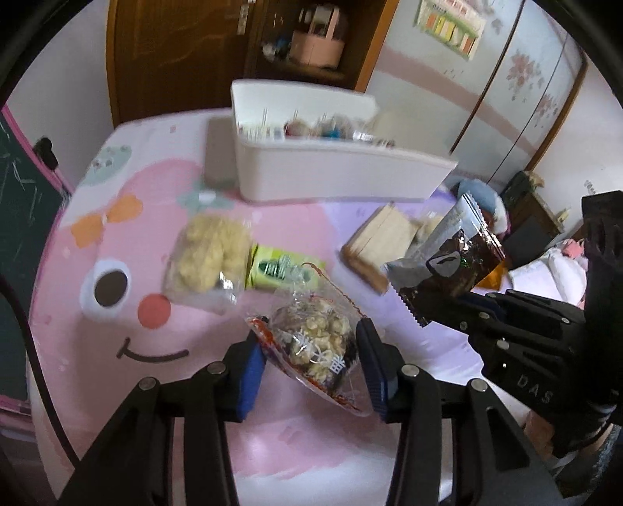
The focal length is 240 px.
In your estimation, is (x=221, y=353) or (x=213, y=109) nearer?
(x=221, y=353)

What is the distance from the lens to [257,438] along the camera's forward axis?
13.9 centimetres

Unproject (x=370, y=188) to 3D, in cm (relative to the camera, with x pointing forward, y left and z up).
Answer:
(29.4, -7.9, 9.8)

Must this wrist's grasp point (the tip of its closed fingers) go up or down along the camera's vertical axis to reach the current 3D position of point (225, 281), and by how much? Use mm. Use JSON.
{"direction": "up", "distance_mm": 21}

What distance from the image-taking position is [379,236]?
260 millimetres

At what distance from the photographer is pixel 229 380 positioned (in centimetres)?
7.1

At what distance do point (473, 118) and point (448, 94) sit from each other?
0.990 feet

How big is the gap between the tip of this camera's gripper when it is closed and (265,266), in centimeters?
8.5

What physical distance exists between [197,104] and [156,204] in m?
1.347

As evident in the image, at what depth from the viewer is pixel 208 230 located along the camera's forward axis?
0.196 m

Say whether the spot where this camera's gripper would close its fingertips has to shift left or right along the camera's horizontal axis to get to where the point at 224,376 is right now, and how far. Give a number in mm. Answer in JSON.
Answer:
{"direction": "left", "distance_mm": 28}

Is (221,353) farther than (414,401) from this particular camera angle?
Yes

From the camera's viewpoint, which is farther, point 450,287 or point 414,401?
point 450,287

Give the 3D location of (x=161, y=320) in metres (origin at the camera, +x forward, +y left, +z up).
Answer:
(0.170, 0.126, -0.048)

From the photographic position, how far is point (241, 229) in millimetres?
212

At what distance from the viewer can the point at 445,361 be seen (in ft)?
0.667

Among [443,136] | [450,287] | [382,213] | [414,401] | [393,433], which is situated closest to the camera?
[414,401]

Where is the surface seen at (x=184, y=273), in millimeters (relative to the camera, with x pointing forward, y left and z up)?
(169, 98, -7)

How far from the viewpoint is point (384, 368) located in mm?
74

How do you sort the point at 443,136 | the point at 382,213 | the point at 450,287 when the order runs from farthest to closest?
the point at 443,136, the point at 382,213, the point at 450,287

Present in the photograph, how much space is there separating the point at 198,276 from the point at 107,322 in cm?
10.6

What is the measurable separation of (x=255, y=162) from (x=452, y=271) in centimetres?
19.3

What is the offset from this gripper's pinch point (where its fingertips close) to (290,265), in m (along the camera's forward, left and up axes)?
(0.077, 0.017, 0.034)

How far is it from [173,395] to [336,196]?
275 mm

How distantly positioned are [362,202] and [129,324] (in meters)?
0.306

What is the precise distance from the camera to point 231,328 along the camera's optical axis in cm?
18.3

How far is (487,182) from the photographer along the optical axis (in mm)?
1563
